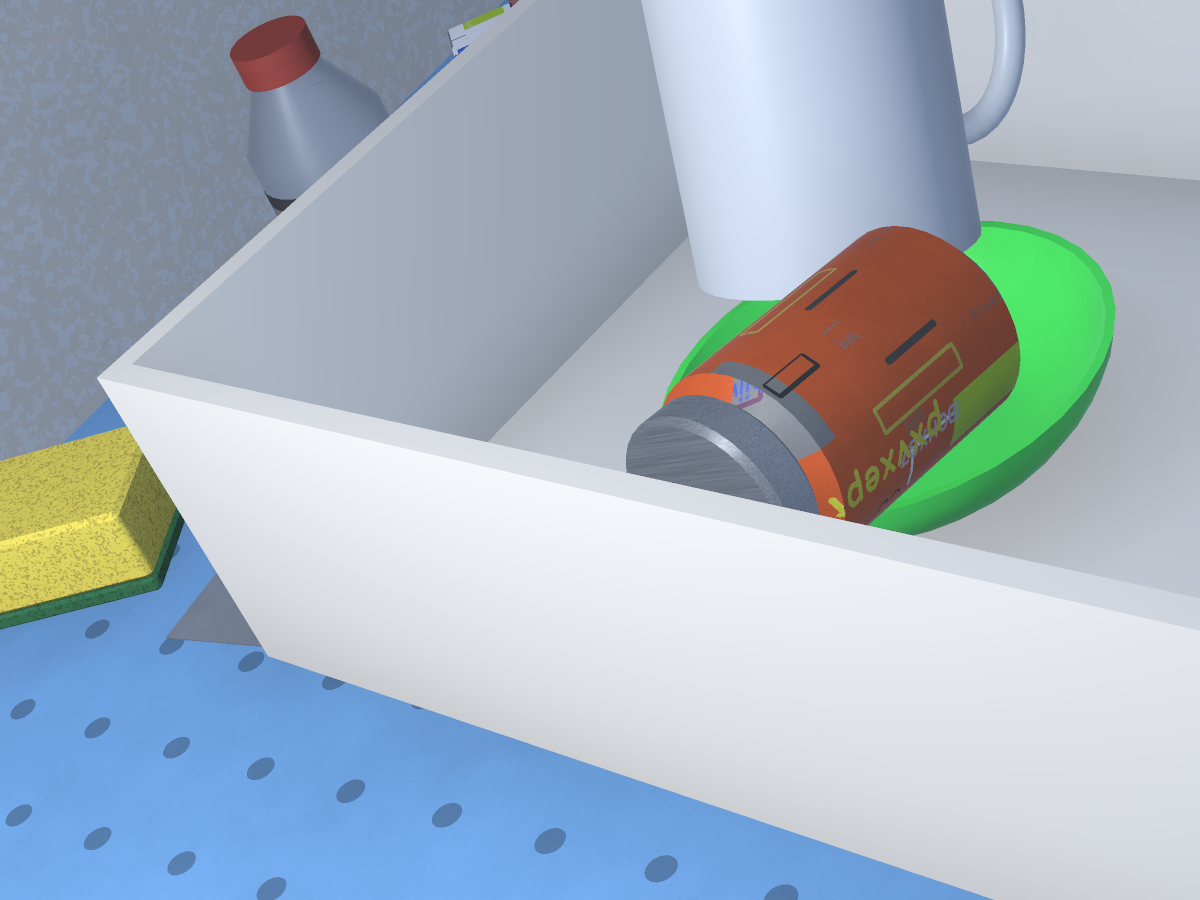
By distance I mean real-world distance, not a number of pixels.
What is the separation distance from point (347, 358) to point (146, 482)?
11.4 cm

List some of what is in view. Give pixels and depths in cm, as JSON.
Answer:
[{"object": "jar", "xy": [842, 383], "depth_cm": 65.6}]

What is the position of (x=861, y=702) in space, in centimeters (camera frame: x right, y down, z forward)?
(6.3, 6.1, 59.9)

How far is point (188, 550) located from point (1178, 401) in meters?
0.359

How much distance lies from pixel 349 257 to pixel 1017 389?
0.220 meters

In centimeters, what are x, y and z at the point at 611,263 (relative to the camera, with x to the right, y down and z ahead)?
(0.4, -6.8, 90.1)

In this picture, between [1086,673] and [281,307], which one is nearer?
[1086,673]

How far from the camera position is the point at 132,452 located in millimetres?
890

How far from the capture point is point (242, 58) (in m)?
0.889

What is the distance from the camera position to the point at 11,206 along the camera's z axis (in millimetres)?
1309

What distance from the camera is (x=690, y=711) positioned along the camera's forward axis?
0.658m

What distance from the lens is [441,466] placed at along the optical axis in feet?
2.146

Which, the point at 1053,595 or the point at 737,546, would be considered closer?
the point at 1053,595

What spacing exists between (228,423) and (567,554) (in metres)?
0.131

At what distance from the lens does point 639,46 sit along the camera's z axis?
35.20 inches

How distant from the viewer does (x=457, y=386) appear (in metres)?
0.855

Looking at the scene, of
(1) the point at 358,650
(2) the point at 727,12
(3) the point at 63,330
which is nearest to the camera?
(2) the point at 727,12

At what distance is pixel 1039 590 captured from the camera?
0.522 metres
